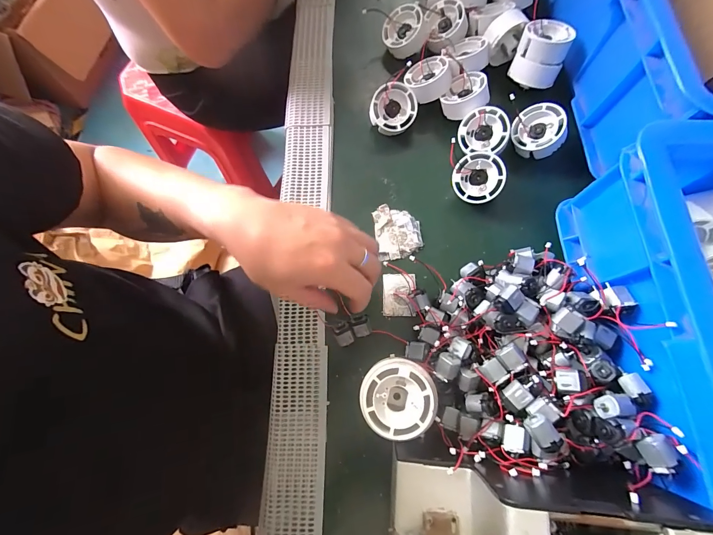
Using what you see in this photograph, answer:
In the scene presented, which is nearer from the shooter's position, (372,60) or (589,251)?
(589,251)

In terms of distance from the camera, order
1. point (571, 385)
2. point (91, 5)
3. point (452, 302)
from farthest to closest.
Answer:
point (91, 5)
point (452, 302)
point (571, 385)

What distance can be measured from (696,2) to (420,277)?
0.391m

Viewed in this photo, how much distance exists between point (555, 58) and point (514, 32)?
0.190ft

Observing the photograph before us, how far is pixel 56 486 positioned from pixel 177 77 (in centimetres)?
63.7

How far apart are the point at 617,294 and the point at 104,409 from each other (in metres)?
0.637

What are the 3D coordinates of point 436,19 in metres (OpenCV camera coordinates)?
(0.103, -0.319, 0.420)

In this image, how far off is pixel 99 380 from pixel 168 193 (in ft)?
1.180

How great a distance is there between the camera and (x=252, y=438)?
52.2 cm

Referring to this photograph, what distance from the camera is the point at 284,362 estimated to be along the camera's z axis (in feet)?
1.137

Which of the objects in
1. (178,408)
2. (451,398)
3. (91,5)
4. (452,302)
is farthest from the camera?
(91,5)

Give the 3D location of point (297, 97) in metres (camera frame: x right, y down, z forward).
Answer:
(-0.077, -0.223, 0.428)

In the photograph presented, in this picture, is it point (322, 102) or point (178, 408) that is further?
point (178, 408)

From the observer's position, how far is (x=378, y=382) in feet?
0.850

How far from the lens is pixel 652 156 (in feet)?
0.778

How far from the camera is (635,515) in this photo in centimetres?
17.7

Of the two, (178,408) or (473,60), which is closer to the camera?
(473,60)

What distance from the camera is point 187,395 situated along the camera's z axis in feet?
1.707

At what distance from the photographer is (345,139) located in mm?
417

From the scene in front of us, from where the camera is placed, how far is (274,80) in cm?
61.1

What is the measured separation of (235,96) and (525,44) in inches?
19.41

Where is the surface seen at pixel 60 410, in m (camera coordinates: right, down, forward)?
(-0.399, 0.193, 0.440)

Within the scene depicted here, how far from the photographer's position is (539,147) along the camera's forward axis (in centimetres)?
35.9
